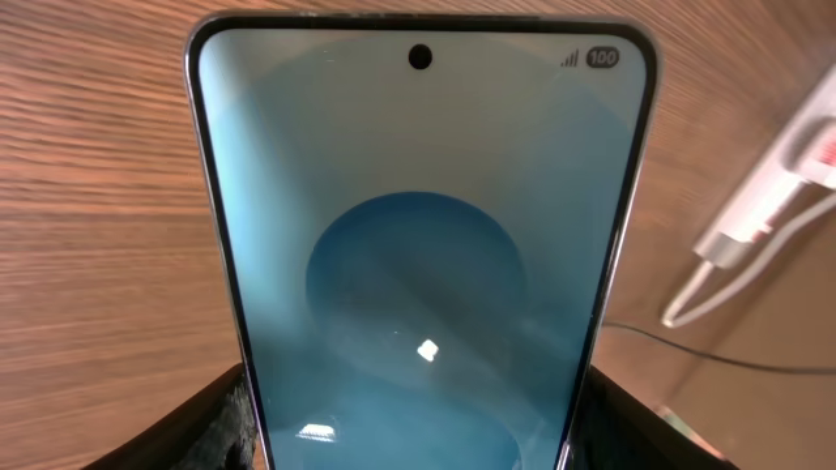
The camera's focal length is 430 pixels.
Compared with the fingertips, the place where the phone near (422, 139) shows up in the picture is higher.
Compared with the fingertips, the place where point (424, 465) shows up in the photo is lower.
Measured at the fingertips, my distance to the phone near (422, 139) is 6 cm.
